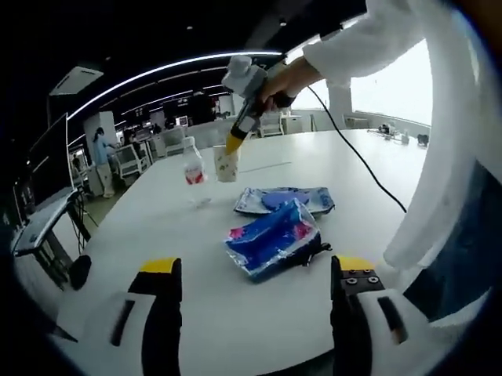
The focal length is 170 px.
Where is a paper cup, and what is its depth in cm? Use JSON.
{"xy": [225, 164], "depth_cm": 36.0}
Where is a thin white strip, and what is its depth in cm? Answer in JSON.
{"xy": [215, 56], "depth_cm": 312.3}
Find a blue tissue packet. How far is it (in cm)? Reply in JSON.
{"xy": [260, 246], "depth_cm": 23.7}
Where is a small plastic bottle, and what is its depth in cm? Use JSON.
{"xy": [196, 176], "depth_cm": 38.2}
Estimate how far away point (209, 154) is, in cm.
92.3
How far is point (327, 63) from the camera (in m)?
0.191
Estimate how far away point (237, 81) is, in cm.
25.3
